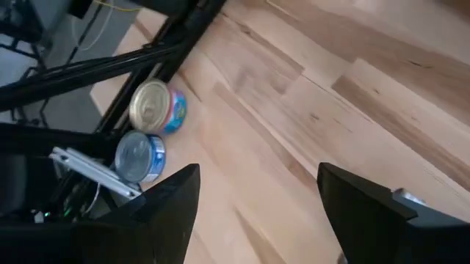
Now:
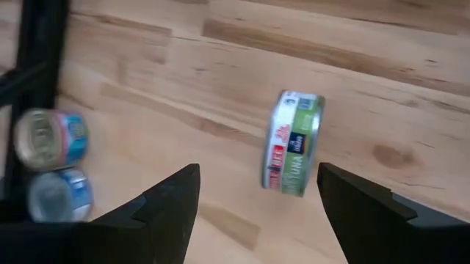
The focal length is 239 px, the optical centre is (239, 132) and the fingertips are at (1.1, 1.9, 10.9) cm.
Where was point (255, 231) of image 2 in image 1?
out of view
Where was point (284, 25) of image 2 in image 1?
[421, 118]
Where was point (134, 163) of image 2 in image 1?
[211, 162]
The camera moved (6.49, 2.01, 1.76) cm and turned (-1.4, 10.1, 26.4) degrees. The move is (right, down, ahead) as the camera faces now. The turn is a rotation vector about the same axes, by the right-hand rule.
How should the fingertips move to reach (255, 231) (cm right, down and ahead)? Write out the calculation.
Match in image 1: out of view, so can't triangulate
Depth by eye ≈ 26.1 cm
Right of the camera = (x - centre x) · depth / focal length = (255 - 239) · 26.1 / 239 = 1.7 cm
Down from the camera = (y - centre y) · depth / focal length = (231 - 132) · 26.1 / 239 = 10.8 cm
From the fingertips = (right, down, depth) - fingertips = (1.7, 10.8, 26.1) - (1.1, 1.9, 10.9) = (0.6, 8.9, 15.2) cm
Is that point where the fingertips would close? no
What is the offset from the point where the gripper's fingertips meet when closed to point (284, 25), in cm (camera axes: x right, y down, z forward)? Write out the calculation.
Match in image 1: (421, 118)
Lens distortion: small
Corrected for the turn = (421, 118) rotated by (1.4, -10.1, -26.4) degrees = (341, 51)
Shift in x = 341 - 284 = 57 px
Pixels from centre = 341 - 239 = 102 px
Depth = (focal length · move right - pixels from centre · move ahead) / shift = (239 · 6.49 - 102 · 1.76) / 57 = (1551.11 - 179.52) / 57 = 1371.59 / 57 = 24.1 cm
Right of the camera ≈ 4.6 cm
Down from the camera ≈ -10.9 cm
From the fingertips = (right, down, depth) - fingertips = (4.6, -10.9, 24.1) - (1.1, 1.9, 10.9) = (3.5, -12.8, 13.2) cm
Is that point where the fingertips would close? no
